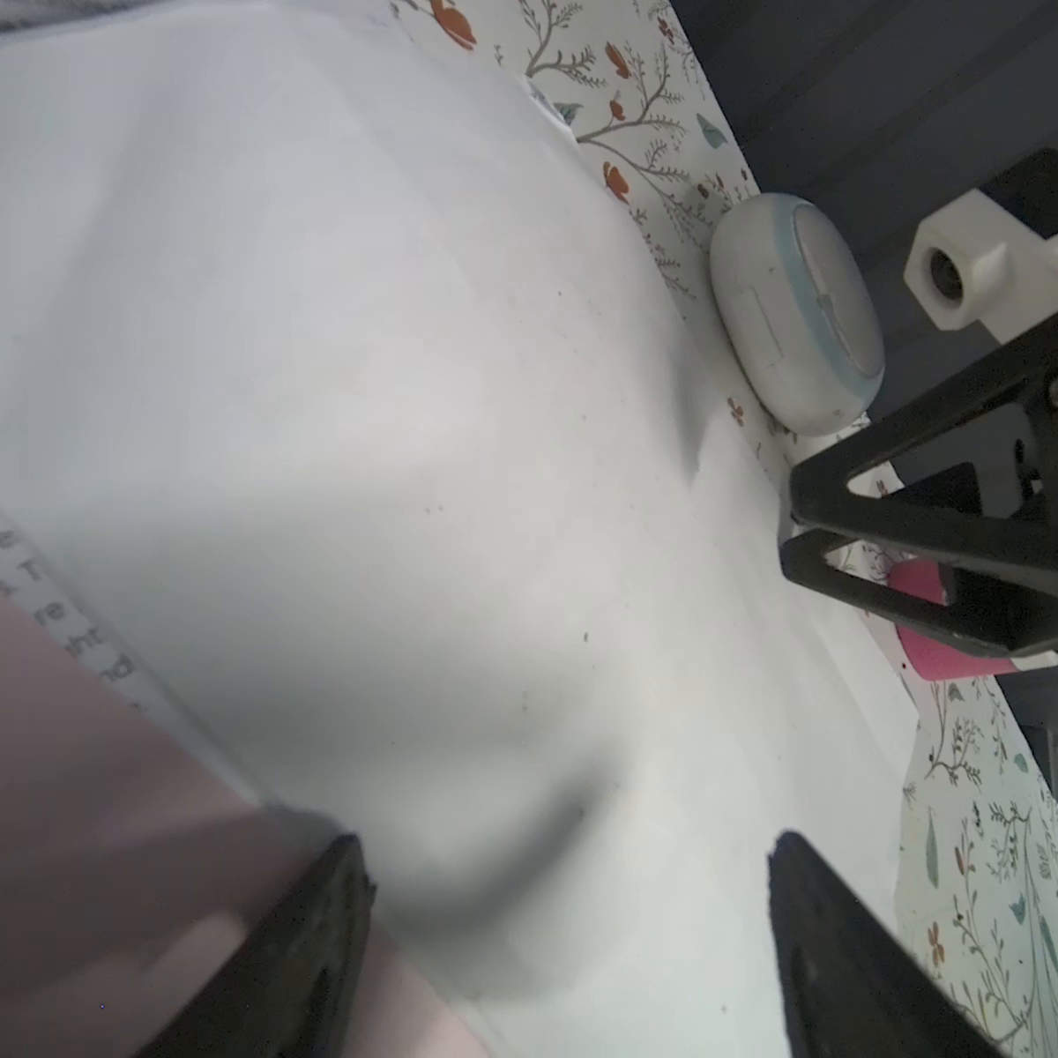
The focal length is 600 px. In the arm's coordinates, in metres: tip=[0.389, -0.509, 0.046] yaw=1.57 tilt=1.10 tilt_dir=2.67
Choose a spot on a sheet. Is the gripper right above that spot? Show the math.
Sheet: pixel (361, 446)
Where the gripper would land: (462, 868)
Error right in the picture: about -0.033 m
Error up in the picture: about 0.071 m
Picture right, in the arm's axes = (cos(yaw), sin(yaw)) = (cos(1.57), sin(1.57)) = (0.001, 1.000)
Picture up, in the arm's axes = (-sin(yaw), cos(yaw)) = (-1.000, 0.001)
Move = error right * picture right + error up * picture up = -0.033 * (0.001, 1.000) + 0.071 * (-1.000, 0.001) = (-0.071, -0.033) m
Target = tip + move = (0.389, -0.509) + (-0.071, -0.033) = (0.318, -0.542) m
Length of the move = sqrt((-0.071)^2 + (-0.033)^2) = 0.078 m
Lined up (within 0.02 m)? 0.078 >= 0.02, so no
